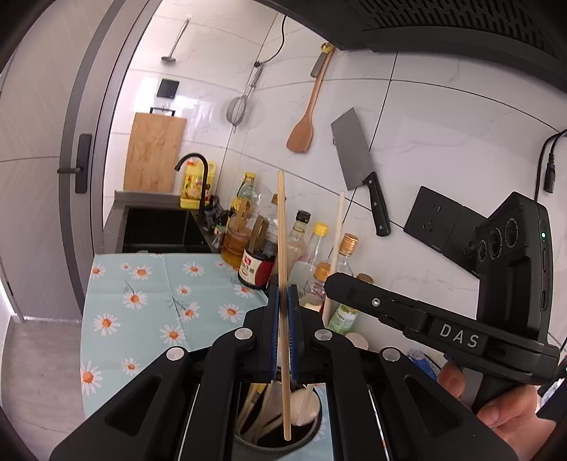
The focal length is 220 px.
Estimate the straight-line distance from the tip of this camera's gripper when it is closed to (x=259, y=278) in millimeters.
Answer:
455

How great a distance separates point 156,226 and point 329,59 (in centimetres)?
96.9

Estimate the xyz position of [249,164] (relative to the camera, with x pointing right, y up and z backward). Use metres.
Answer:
(-0.139, 0.287, -0.819)

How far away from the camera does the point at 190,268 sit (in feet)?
1.890

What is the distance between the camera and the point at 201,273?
0.575 m

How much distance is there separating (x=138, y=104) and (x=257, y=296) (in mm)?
935

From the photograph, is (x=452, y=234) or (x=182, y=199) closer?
(x=452, y=234)

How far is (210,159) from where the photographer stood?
0.999 meters

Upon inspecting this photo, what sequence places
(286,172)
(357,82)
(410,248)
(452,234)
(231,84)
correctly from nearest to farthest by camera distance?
(452,234) → (410,248) → (357,82) → (286,172) → (231,84)

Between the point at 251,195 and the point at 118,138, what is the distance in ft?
2.359

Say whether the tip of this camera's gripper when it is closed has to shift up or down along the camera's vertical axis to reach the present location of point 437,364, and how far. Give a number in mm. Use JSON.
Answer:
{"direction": "down", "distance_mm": 189}

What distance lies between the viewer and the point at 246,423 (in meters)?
0.185

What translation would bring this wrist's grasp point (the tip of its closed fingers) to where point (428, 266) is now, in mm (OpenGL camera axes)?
(249, -15, -186)

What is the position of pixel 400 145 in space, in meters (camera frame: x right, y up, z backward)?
(0.223, 0.175, -0.353)

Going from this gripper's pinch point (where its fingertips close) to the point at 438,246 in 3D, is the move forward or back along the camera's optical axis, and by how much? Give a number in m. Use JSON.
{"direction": "forward", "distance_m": 0.168}

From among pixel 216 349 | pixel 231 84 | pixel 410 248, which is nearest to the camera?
pixel 216 349

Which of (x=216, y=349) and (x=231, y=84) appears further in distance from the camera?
(x=231, y=84)

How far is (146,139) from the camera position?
75.5cm

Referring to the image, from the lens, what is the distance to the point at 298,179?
589 millimetres

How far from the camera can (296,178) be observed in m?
0.595

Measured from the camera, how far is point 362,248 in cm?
43.0

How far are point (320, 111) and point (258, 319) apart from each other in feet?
1.885

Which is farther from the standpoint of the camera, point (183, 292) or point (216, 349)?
point (183, 292)

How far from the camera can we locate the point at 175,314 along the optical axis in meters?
0.409

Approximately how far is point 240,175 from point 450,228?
2.560 ft

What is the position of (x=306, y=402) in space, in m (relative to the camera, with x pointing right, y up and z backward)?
(0.021, -0.161, -0.168)

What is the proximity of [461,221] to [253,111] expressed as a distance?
857 mm
